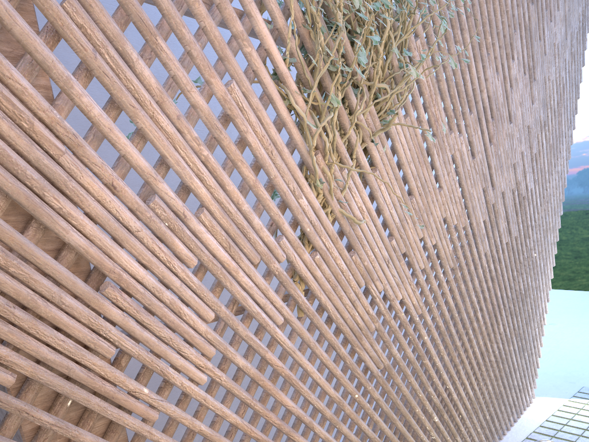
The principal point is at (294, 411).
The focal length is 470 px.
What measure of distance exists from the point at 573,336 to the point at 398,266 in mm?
6323

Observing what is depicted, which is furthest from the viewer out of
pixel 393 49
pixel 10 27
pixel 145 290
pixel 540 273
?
pixel 540 273

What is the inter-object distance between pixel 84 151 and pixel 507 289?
3203 mm

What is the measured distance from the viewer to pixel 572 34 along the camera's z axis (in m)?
3.43

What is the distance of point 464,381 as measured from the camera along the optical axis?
10.2 ft

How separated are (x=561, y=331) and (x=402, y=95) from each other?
6848 millimetres

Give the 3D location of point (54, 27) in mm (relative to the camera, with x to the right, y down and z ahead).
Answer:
(-451, -720, 888)

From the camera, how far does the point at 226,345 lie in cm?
136

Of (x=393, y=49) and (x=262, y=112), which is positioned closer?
(x=262, y=112)

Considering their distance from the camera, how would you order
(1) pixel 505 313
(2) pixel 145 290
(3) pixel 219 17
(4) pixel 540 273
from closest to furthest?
(2) pixel 145 290 < (3) pixel 219 17 < (1) pixel 505 313 < (4) pixel 540 273

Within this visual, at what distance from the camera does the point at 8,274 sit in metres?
0.94

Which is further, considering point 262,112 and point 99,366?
point 262,112

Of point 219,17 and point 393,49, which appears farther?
point 393,49

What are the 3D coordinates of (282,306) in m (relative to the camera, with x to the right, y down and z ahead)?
(-0.04, -0.34, 1.52)

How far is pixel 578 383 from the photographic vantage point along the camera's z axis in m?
5.39

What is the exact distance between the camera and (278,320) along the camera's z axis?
60.0 inches

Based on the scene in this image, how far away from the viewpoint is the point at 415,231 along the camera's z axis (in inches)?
83.7

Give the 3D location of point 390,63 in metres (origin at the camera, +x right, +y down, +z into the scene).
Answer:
(0.35, -1.25, 1.71)

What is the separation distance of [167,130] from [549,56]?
3308mm

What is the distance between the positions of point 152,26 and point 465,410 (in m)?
2.98

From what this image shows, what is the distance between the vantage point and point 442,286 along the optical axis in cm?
253

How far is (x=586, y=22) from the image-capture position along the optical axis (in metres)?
3.67

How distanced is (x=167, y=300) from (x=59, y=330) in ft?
0.86
